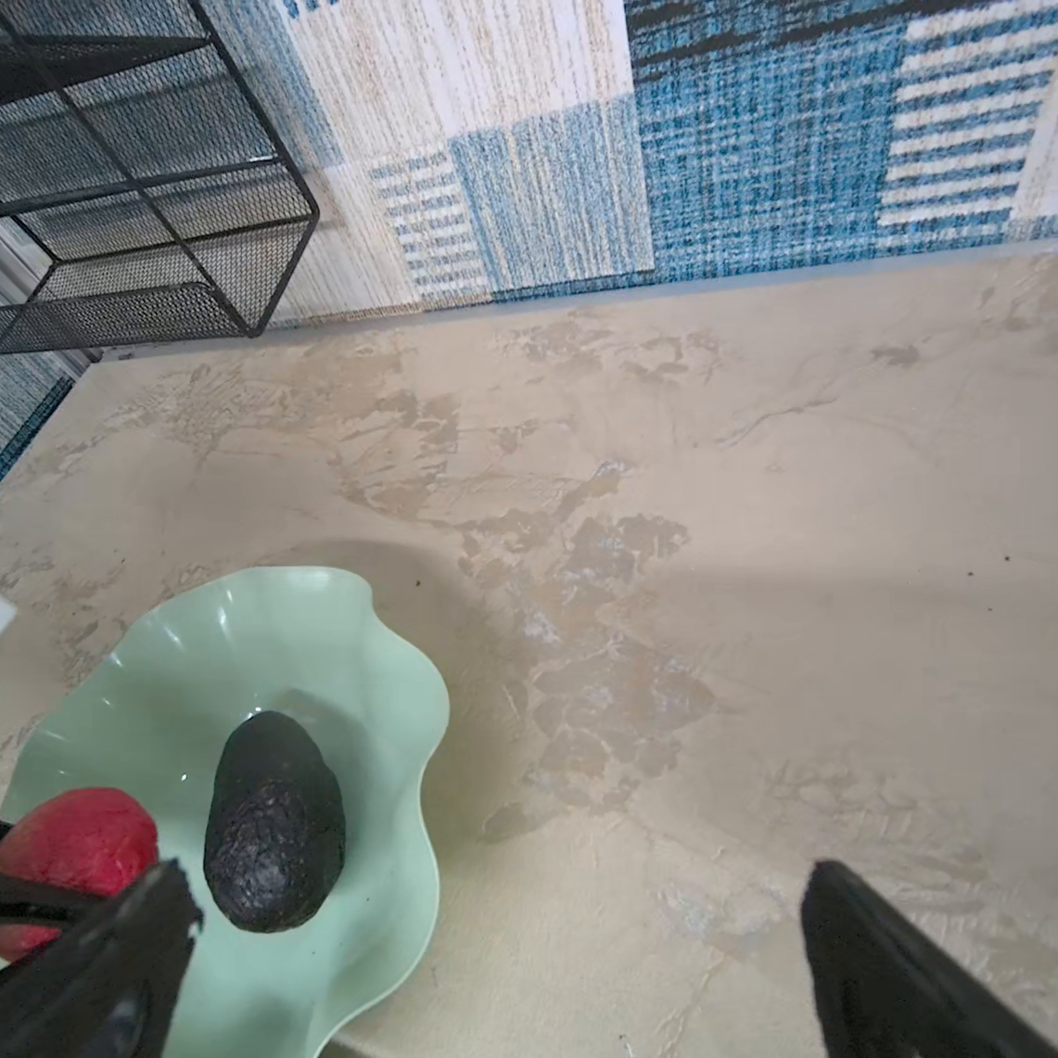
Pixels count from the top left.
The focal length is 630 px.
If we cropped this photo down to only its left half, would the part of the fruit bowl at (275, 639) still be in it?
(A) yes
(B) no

(A)

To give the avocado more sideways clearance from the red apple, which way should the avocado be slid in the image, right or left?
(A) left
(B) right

(B)

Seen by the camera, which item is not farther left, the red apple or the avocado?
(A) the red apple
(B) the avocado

(B)

